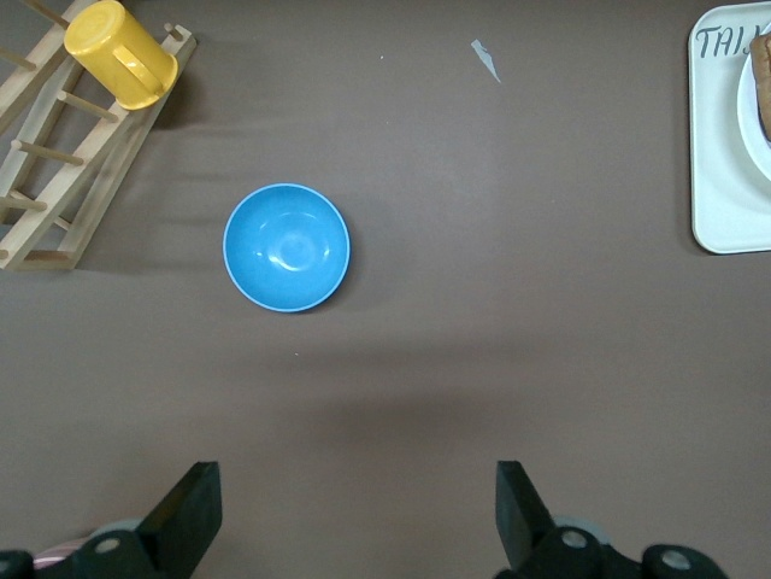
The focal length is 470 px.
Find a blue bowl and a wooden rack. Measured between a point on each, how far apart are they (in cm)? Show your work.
Blue bowl: at (288, 246), depth ≈ 53.6 cm
Wooden rack: at (70, 180), depth ≈ 48.8 cm
Offset in the image plane ≈ 23.0 cm
Depth offset = 53.6 - 48.8 = 4.8 cm
Straight-line distance = √(offset in the image plane² + depth offset²) = √(23.0² + 4.8²) = 23.5 cm
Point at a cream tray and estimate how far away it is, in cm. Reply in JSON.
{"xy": [723, 181], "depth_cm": 52.1}
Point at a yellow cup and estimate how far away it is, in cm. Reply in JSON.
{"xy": [118, 53], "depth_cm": 43.3}
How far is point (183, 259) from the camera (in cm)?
54.8
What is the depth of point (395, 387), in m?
0.555
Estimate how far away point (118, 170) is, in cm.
53.0
